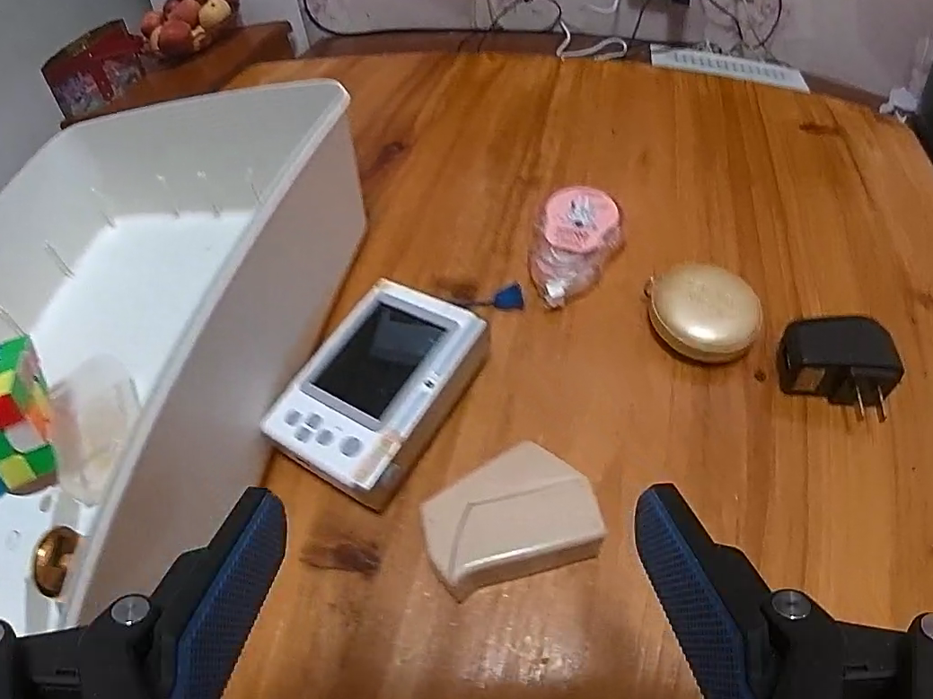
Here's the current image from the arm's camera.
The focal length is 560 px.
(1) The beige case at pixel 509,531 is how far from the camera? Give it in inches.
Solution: I'd say 7.1 inches.
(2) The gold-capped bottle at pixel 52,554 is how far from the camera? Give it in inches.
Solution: I'd say 6.3 inches.
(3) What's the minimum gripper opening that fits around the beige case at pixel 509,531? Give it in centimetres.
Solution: Around 4.4 centimetres, I'd say.
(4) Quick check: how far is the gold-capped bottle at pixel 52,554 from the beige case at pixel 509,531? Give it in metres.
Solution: Close to 0.177 metres.
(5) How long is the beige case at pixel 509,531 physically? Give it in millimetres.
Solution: It's about 61 millimetres long.
